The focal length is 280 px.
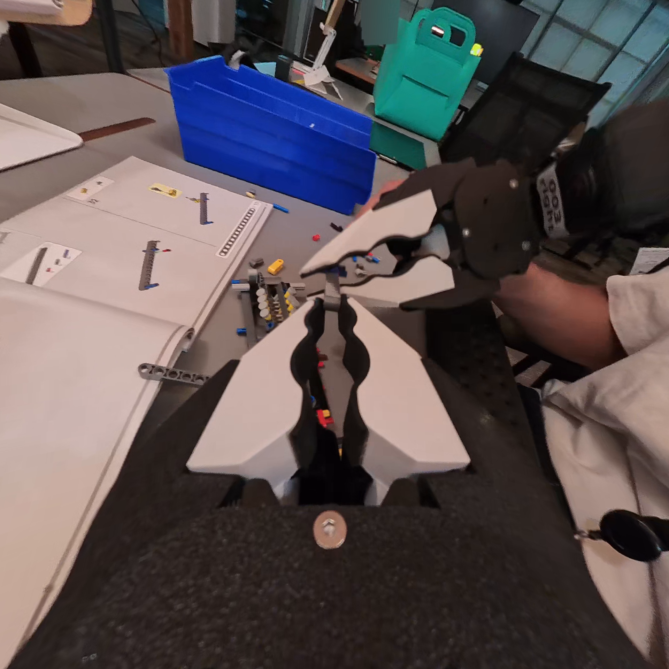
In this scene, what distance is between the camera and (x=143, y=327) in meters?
0.206

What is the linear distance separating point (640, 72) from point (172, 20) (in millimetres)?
7088

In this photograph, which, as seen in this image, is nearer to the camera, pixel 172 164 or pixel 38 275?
pixel 38 275

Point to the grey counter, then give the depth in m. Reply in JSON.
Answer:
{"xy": [43, 94], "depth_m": 0.421}

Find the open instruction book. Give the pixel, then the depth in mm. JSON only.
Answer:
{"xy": [119, 246], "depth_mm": 273}

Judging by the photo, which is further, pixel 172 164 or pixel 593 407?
pixel 172 164

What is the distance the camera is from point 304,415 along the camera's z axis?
0.076 metres

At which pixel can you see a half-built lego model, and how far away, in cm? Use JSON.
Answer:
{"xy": [269, 302], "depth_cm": 24.8}

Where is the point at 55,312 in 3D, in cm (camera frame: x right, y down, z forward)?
(-19.8, -1.6, 19.9)

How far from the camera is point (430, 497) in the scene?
60mm

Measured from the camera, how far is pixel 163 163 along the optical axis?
40.3cm

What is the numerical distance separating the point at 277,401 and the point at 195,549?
38 mm

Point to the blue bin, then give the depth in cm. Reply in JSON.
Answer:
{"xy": [268, 134], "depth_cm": 38.5}

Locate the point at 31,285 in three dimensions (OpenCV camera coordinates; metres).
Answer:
(-0.225, -0.036, 0.208)

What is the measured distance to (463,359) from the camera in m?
0.296

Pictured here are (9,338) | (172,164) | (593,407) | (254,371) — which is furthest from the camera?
(172,164)

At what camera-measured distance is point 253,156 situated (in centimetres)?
41.1

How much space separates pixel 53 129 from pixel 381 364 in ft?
1.786

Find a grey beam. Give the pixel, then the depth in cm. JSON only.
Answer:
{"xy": [332, 289], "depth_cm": 15.0}

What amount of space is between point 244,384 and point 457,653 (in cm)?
7.1

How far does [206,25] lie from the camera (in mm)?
3729

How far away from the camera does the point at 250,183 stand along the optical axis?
0.443 meters
